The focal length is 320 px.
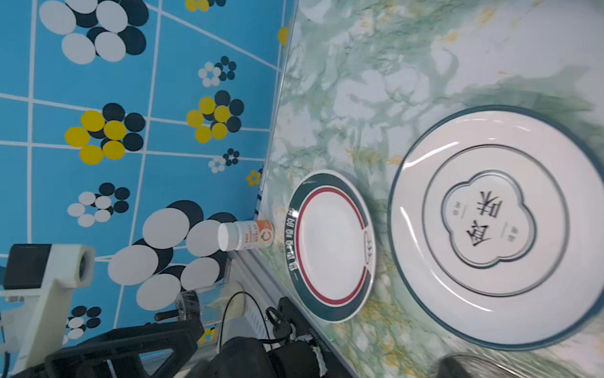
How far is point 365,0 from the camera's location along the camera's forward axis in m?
0.378

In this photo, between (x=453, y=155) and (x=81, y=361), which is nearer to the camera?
(x=81, y=361)

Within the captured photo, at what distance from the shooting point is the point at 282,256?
1.717 feet

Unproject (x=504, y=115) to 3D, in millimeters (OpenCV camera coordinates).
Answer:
(157, -53, 237)

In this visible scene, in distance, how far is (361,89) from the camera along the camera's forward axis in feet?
1.256

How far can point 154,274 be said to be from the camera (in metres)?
0.625

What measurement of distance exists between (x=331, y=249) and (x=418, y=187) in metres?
0.157

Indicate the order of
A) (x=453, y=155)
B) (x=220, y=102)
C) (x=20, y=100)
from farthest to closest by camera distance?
(x=220, y=102), (x=20, y=100), (x=453, y=155)

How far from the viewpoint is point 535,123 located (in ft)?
0.719

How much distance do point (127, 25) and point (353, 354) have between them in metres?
0.514

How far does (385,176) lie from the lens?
0.352 metres

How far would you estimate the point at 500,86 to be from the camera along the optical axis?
25.4 cm

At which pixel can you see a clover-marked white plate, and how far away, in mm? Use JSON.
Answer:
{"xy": [501, 228], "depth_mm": 249}

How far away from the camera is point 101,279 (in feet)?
1.890

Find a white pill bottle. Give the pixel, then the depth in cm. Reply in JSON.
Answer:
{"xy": [246, 235], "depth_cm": 51.7}

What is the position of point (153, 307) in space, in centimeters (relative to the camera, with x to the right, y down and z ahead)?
(-28.9, 22.0, 65.0)

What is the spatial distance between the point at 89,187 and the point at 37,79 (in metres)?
0.151

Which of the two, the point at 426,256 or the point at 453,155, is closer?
the point at 453,155

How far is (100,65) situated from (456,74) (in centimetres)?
46.0
